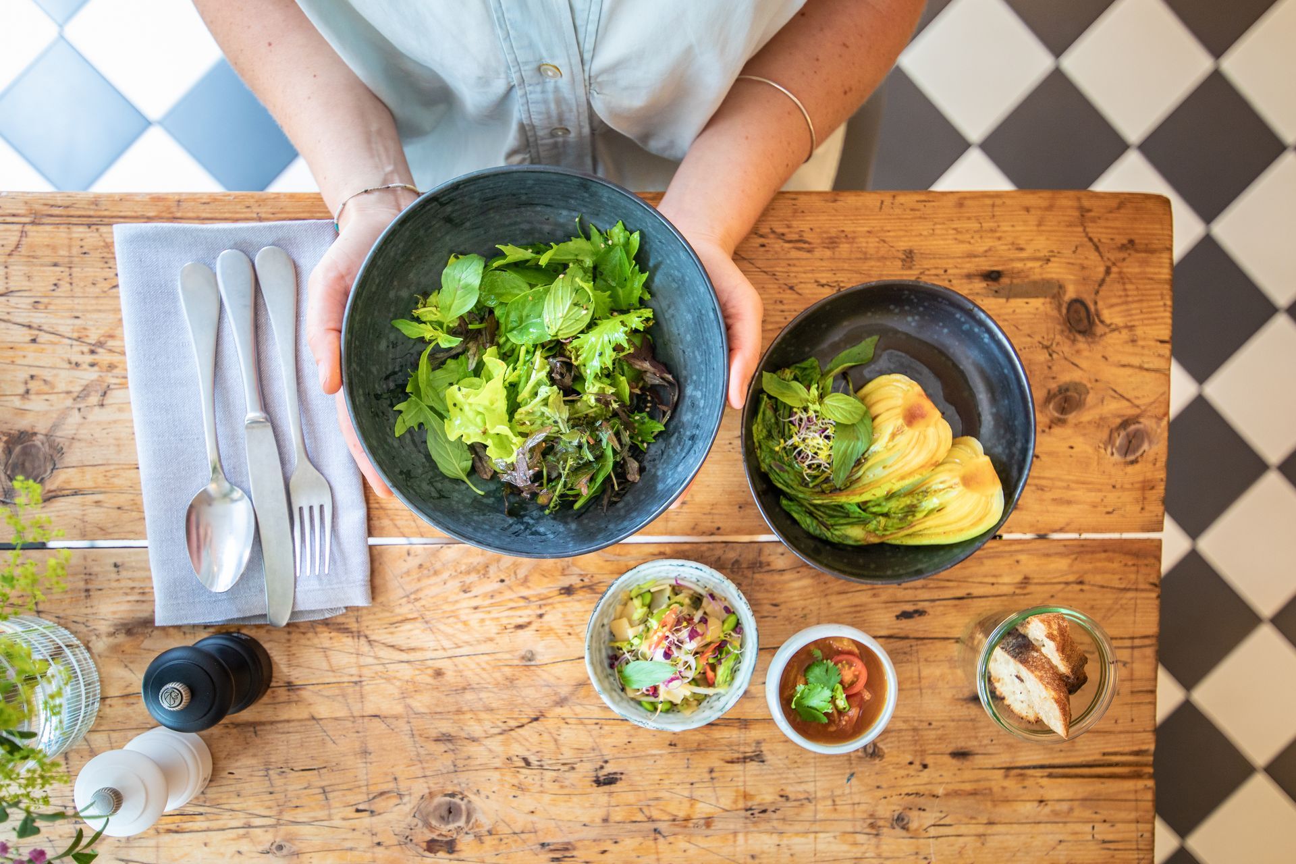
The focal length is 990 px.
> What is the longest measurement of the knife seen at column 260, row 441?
22 cm
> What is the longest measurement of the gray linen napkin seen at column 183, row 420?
24 cm
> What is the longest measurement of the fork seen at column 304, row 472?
20 cm
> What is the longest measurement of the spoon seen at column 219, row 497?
20 cm
